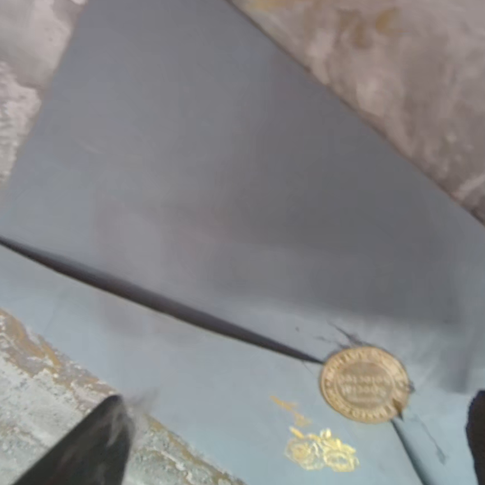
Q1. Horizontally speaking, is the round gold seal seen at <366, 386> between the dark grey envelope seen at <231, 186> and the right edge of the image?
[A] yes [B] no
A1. A

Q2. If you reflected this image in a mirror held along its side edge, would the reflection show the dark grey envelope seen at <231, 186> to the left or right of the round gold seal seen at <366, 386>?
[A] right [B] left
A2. A

